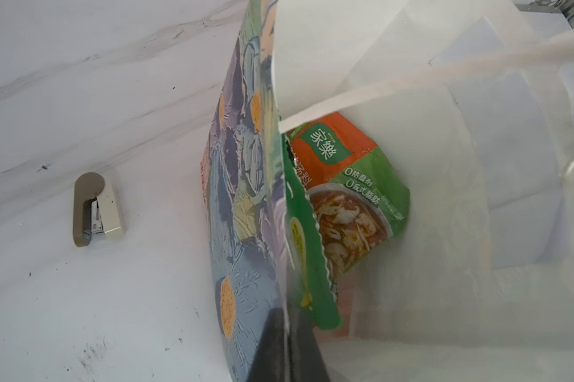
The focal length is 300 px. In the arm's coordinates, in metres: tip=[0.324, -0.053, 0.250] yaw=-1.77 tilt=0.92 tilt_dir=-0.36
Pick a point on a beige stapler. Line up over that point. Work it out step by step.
Beige stapler: pixel (97, 217)
Spot straight below the gripper: (236, 315)
Gap right in the image ≈ -0.142 m
Gap up in the image ≈ 0.083 m
Image right, in the arm's axes = (cos(yaw), sin(yaw)) = (cos(-1.77), sin(-1.77)) = (-0.198, -0.980)
Image up, in the arm's axes = (-sin(yaw), cos(yaw)) = (0.980, -0.198)
Move = gap right * image right + gap up * image up = -0.142 * (-0.198, -0.980) + 0.083 * (0.980, -0.198) = (0.109, 0.123) m
Target = tip + move = (0.324, -0.053) + (0.109, 0.123) = (0.433, 0.070) m
Distance to move = sqrt(0.109^2 + 0.123^2) = 0.164 m
Lined up before the move (within 0.02 m)? 0.164 >= 0.02, so no
